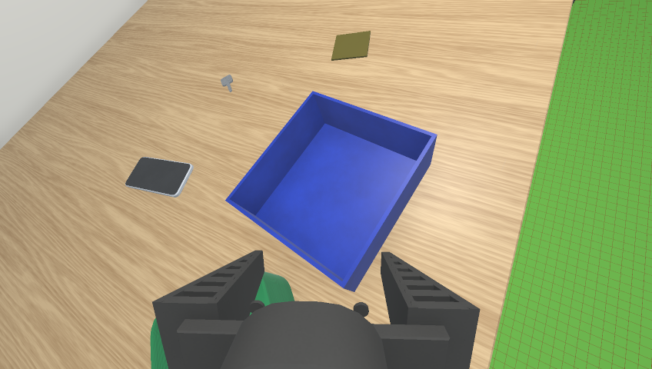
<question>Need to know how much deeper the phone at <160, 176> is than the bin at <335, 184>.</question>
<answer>10cm</answer>
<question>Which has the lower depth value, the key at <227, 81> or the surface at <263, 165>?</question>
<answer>the surface at <263, 165></answer>
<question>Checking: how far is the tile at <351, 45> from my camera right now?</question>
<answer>52cm</answer>
